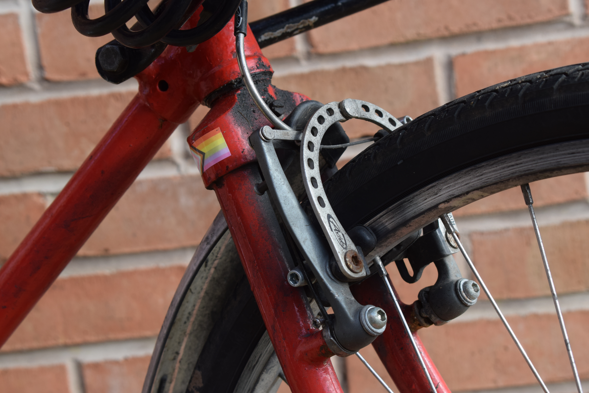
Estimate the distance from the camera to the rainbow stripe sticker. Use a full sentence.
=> The camera sees the rainbow stripe sticker at a depth of 31.7 cm.
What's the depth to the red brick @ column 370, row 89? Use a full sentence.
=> The red brick @ column 370, row 89 has a depth from the camera of 58.9 cm.
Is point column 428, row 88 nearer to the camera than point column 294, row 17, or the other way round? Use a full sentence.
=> Of the two, point column 294, row 17 and point column 428, row 88, the one nearest the camera is point column 294, row 17.
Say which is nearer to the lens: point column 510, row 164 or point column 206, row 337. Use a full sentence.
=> The nearer to the camera, of point column 510, row 164 and point column 206, row 337, is point column 510, row 164.
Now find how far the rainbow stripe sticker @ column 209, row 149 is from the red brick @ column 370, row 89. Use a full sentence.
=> The estimated distance from the rainbow stripe sticker @ column 209, row 149 to the red brick @ column 370, row 89 is 30.4 cm.
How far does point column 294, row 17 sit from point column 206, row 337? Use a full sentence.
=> Point column 206, row 337 and point column 294, row 17 are 19.4 cm apart.
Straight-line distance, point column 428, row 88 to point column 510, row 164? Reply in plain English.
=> Straight-line distance, point column 428, row 88 to point column 510, row 164: 30.6 cm.
